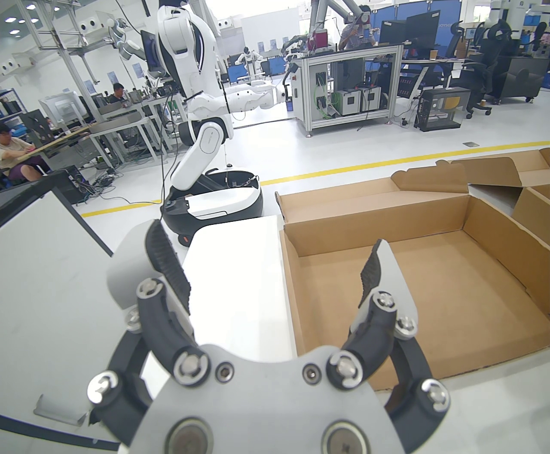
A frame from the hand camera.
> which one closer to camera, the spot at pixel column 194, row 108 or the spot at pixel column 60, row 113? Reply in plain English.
The spot at pixel column 194, row 108 is closer to the camera.
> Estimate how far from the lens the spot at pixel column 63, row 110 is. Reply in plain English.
Somewhere near 286 cm.
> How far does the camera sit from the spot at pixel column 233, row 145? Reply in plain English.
Estimated at 304 cm.
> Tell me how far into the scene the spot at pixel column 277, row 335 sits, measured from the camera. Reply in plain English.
28 cm or so.
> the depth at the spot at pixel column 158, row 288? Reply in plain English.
8 cm or so.
